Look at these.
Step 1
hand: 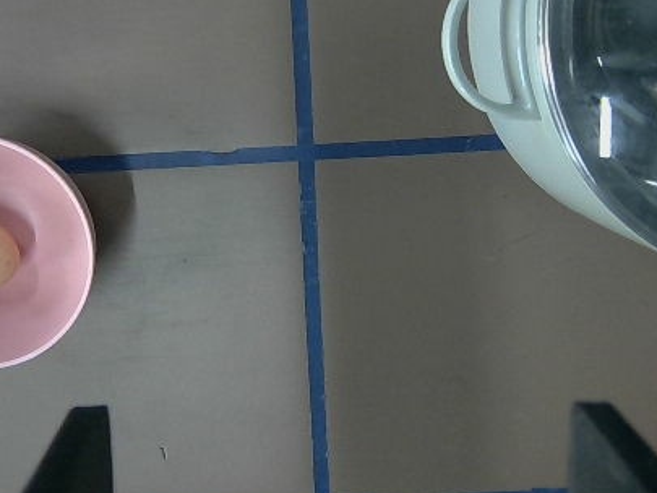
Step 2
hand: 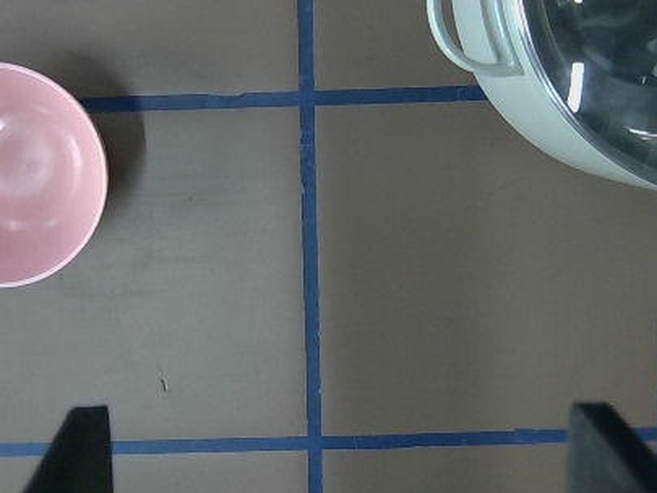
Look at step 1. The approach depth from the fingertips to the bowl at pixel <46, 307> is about 11.2 in.
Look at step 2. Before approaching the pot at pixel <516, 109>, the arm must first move 4.8 in to the right and 2.1 in up.
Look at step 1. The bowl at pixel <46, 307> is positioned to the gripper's left.
